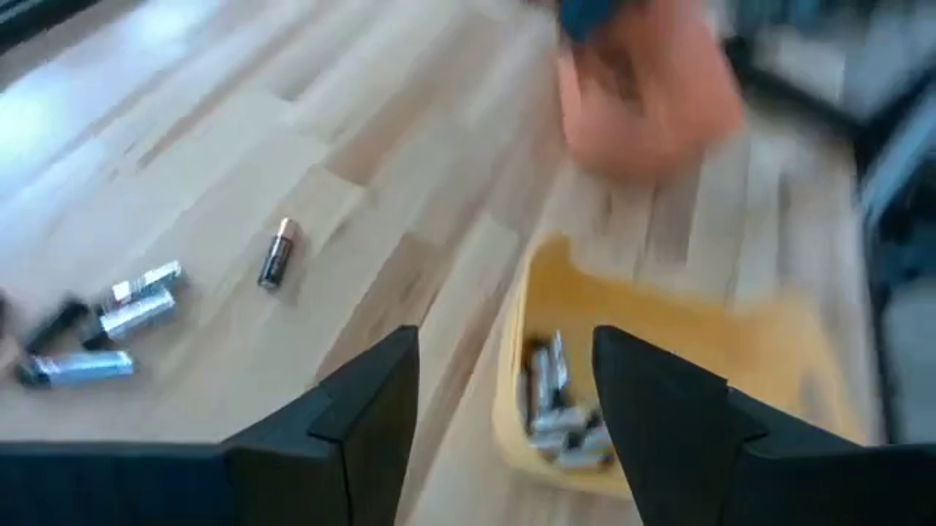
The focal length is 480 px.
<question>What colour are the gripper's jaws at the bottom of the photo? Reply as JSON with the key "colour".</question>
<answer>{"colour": "black"}</answer>
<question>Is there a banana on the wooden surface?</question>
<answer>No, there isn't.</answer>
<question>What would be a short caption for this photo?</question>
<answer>Gripper above batteries on a wooden table</answer>
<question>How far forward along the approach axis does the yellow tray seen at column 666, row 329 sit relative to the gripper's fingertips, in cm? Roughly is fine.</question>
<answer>23 cm</answer>
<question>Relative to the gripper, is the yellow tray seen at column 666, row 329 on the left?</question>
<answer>nope</answer>
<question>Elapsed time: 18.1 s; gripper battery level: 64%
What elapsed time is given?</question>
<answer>The elapsed time is 18.1 s.</answer>
